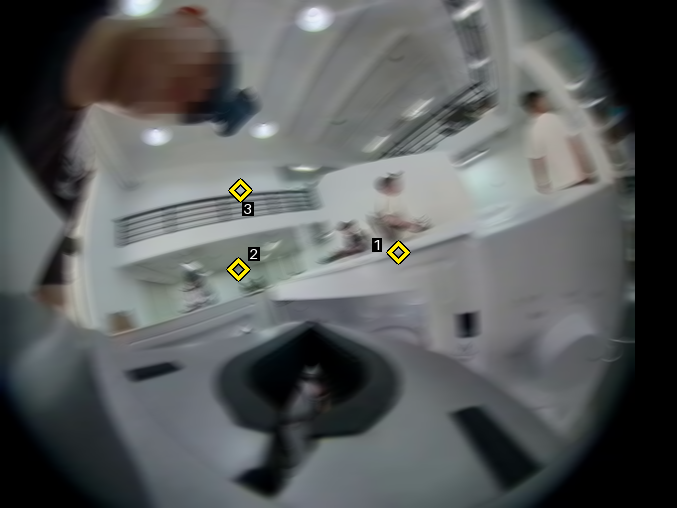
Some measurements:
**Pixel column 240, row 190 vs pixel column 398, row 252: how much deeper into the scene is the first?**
About 3.86 m

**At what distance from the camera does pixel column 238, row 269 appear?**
About 5.98 m

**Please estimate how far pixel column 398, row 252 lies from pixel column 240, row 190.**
About 4.84 m

